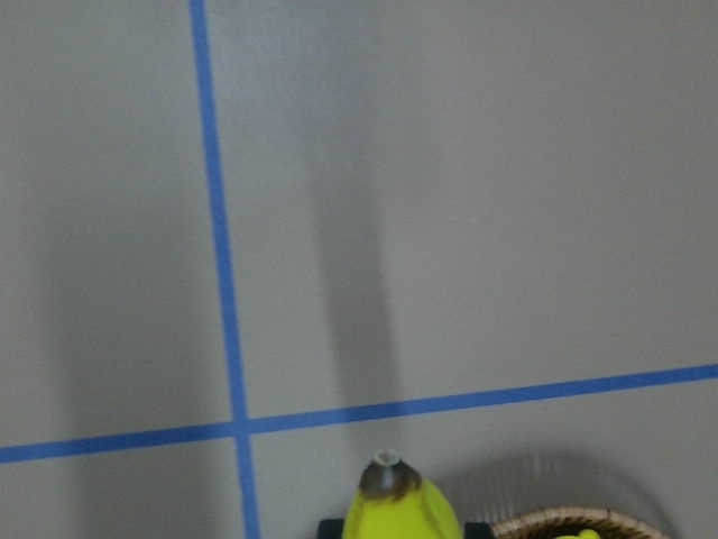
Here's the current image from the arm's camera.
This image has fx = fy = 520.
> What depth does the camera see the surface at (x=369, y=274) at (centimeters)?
The distance between the lens and the surface at (x=369, y=274) is 35.8 centimeters.
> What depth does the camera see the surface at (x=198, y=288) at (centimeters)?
The distance between the lens and the surface at (x=198, y=288) is 34.7 centimeters.
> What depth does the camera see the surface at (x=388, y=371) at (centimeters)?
The distance between the lens and the surface at (x=388, y=371) is 35.7 centimeters.
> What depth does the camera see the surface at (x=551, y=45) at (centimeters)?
The distance between the lens and the surface at (x=551, y=45) is 37.6 centimeters.
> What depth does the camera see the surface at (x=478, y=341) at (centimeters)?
The distance between the lens and the surface at (x=478, y=341) is 36.3 centimeters.
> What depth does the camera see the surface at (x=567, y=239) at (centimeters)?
The distance between the lens and the surface at (x=567, y=239) is 37.2 centimeters.
